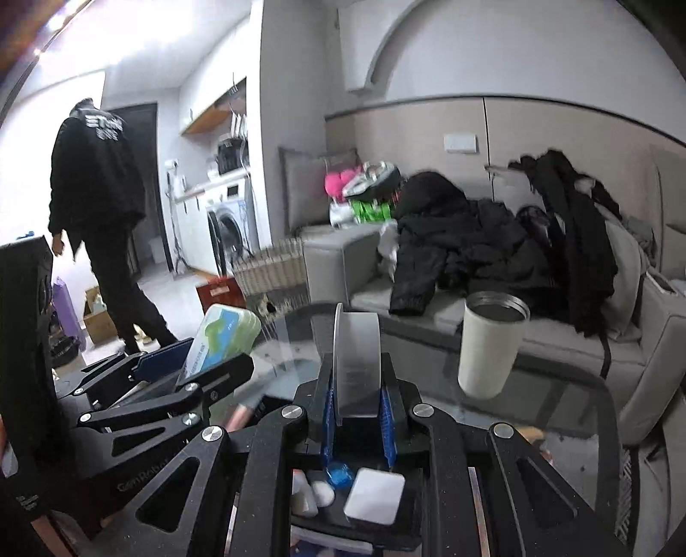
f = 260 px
Which is closer to where the photo was taken from, pixel [231, 97] or pixel [304, 351]?
Pixel [304, 351]
In this image, is pixel [293, 158] over 70 inches away from the camera? Answer yes or no.
No
quick q: pixel [317, 109] under 36 inches from the cam? Answer yes or no.
No
which is nearer, pixel [275, 423] or pixel [535, 396]
Pixel [275, 423]
